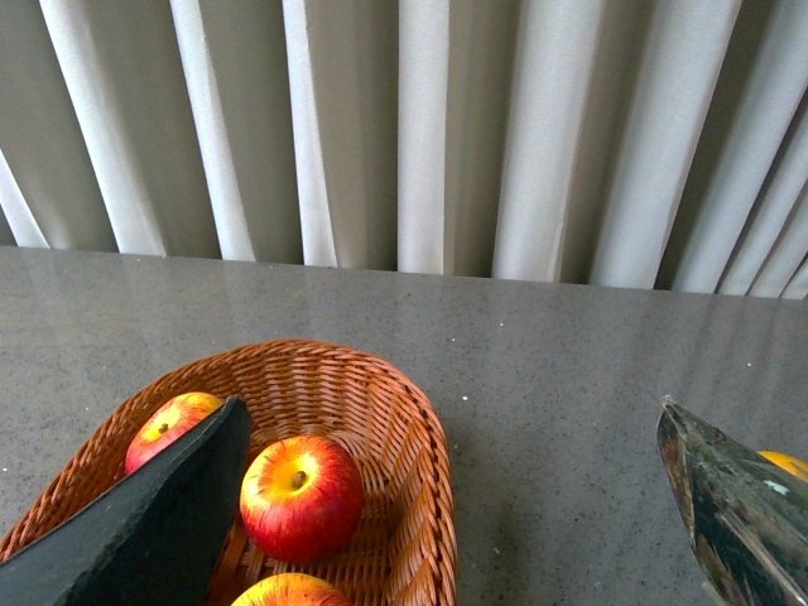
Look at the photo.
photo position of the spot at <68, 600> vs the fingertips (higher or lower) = lower
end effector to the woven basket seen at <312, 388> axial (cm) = 24.9
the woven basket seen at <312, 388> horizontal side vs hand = left
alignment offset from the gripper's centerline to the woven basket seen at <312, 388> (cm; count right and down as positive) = (-8.3, 19.4)
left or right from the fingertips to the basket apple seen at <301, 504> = left
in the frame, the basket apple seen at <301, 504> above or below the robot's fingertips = below
